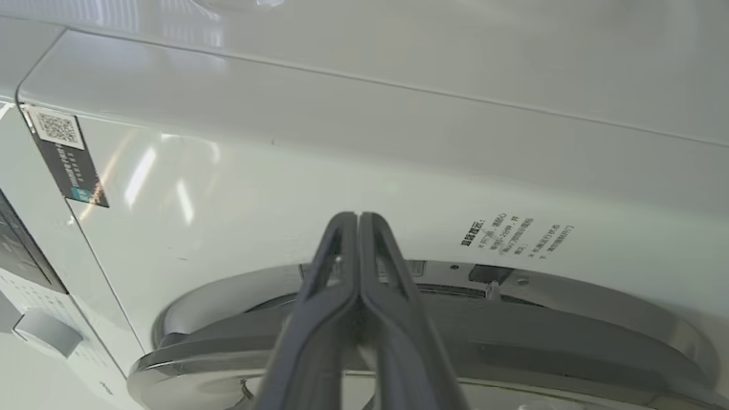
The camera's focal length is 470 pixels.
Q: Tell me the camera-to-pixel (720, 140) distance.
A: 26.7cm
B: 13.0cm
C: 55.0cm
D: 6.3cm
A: A
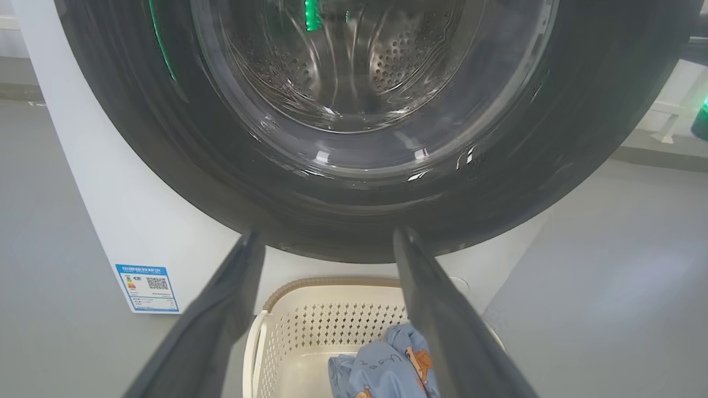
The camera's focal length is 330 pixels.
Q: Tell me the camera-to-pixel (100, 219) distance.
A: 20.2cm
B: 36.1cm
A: B
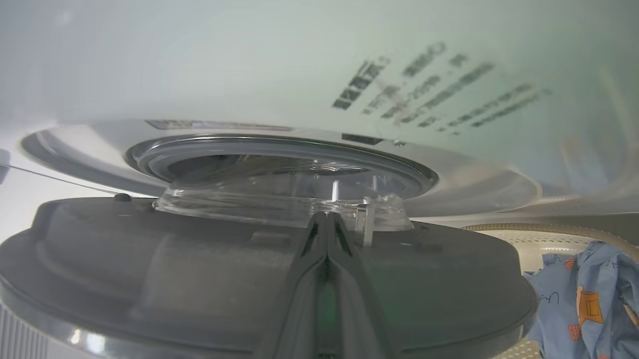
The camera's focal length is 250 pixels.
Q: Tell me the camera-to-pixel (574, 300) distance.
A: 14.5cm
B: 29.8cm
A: B
